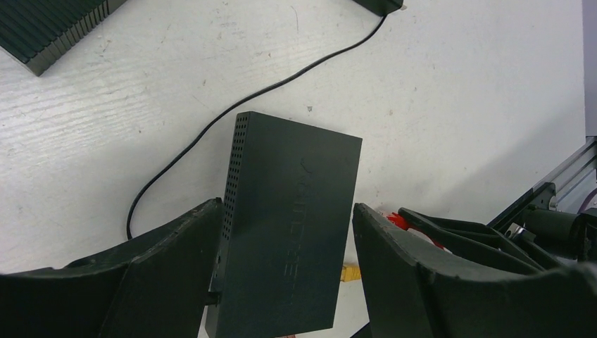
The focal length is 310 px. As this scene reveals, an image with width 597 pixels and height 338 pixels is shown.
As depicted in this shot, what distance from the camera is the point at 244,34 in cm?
21.6

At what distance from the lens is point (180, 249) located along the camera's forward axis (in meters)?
0.10

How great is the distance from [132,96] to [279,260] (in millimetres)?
144

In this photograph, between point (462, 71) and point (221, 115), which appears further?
point (462, 71)

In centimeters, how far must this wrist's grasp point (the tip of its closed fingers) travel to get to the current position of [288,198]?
6.9

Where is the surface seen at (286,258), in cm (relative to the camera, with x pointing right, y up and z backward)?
(-0.7, -6.2, -22.2)

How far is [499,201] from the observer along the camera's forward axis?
41.8 cm

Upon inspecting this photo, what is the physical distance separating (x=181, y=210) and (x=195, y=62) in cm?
9.9

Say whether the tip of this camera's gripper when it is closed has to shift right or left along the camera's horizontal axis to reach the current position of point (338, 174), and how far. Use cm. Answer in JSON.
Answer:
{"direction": "right", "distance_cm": 3.8}

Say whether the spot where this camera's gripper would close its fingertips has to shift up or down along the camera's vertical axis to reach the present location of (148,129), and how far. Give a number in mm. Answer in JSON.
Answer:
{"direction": "up", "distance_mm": 44}

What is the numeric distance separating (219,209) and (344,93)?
0.17 meters

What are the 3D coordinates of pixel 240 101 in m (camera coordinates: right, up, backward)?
(-0.040, 0.051, -0.218)

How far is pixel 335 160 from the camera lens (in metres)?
0.24

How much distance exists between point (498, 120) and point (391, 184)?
0.21 metres

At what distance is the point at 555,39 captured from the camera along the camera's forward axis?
0.46 m

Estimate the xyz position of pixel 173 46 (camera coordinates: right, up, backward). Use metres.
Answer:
(-0.079, 0.080, -0.193)

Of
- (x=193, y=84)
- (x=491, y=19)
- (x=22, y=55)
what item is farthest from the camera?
(x=491, y=19)

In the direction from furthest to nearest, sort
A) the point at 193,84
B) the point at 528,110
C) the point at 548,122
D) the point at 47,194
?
the point at 548,122, the point at 528,110, the point at 193,84, the point at 47,194

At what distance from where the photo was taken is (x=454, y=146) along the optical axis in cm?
35.4

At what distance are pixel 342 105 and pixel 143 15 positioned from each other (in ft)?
0.53

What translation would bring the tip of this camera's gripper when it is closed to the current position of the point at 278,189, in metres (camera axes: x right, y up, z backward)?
(-0.008, 0.006, -0.064)

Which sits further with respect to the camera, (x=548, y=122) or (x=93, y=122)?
(x=548, y=122)

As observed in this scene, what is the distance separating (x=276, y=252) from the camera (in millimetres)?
217

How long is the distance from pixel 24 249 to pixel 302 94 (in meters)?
0.20

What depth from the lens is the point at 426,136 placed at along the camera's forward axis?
1.072ft

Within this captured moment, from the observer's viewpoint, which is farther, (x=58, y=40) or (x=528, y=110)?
(x=528, y=110)

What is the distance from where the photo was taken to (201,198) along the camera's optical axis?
21.1cm
